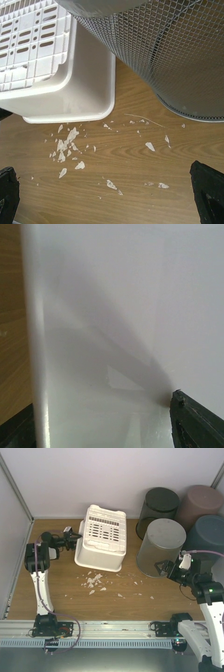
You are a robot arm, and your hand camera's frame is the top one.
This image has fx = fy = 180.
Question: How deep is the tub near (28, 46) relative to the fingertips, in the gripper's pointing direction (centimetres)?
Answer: 33.1 cm

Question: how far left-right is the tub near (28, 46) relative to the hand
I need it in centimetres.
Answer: left by 15.8 cm

